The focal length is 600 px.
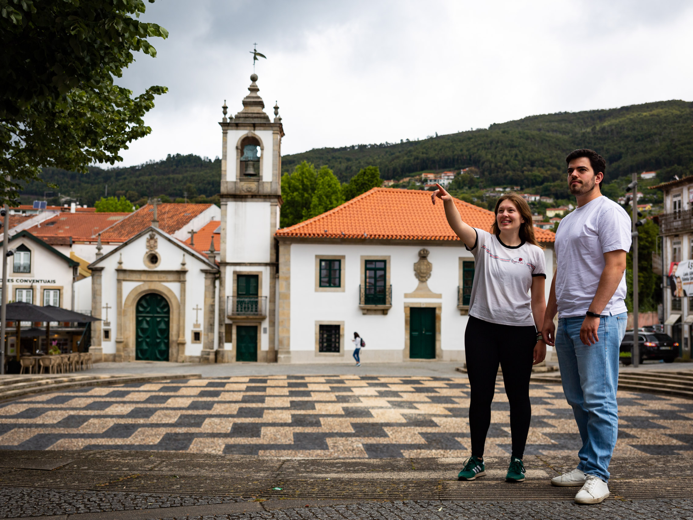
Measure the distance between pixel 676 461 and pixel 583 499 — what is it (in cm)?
233

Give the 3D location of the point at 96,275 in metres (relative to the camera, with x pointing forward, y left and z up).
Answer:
(25.56, 10.88, -0.69)

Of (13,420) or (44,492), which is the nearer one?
(44,492)

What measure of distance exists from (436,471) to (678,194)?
1668 inches

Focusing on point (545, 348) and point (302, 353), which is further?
point (302, 353)

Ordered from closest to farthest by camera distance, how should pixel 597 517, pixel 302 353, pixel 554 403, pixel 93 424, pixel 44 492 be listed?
pixel 597 517, pixel 44 492, pixel 93 424, pixel 554 403, pixel 302 353

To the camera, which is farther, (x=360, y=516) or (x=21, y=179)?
(x=21, y=179)

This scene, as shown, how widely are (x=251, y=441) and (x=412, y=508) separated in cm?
562

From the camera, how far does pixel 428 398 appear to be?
13.2 m

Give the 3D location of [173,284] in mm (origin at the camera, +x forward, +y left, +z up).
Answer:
(25811, 7570, -1065)

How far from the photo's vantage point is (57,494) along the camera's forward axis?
3.34 meters

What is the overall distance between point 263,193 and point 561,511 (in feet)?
77.4

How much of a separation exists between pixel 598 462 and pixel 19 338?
19.9m

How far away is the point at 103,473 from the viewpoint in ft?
13.0

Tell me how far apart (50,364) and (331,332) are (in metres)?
11.1

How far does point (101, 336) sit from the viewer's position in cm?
2524

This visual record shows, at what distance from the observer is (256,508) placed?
9.77 feet

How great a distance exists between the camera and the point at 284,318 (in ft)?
81.5

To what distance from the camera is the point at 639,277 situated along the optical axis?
57.9 m

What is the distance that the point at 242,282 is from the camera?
2569 cm

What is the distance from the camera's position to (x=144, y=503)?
10.3 feet

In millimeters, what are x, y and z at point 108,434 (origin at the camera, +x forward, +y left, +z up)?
(8469, 3424, -2515)

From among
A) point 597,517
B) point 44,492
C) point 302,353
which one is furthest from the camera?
point 302,353
